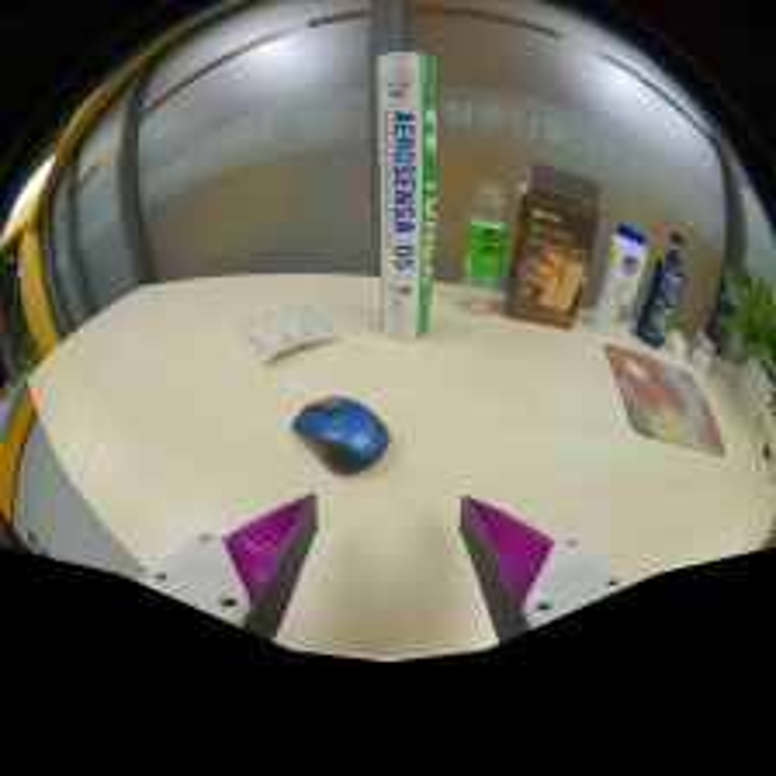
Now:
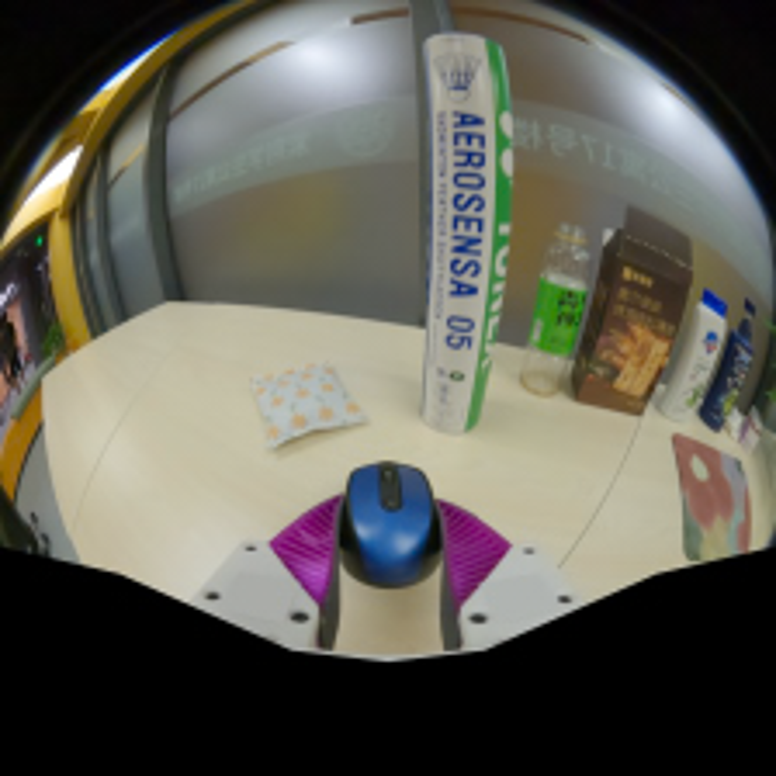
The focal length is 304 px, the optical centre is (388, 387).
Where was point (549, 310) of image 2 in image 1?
[475, 245]
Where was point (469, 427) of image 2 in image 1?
[420, 335]
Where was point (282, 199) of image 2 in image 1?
[250, 181]
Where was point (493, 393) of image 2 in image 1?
[438, 314]
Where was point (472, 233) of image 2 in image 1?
[408, 190]
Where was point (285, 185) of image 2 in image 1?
[253, 168]
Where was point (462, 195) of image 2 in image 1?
[400, 166]
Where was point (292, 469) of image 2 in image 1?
[285, 374]
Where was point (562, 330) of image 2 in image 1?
[488, 260]
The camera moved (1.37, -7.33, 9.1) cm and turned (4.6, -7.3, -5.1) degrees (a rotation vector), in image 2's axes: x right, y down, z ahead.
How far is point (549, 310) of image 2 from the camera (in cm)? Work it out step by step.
Match in image 1: (475, 245)
Lens distortion: too large to triangulate
Depth ≈ 29.3 cm
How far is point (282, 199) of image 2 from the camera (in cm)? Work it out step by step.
Match in image 1: (250, 181)
Lens distortion: too large to triangulate
Depth ≈ 55.9 cm
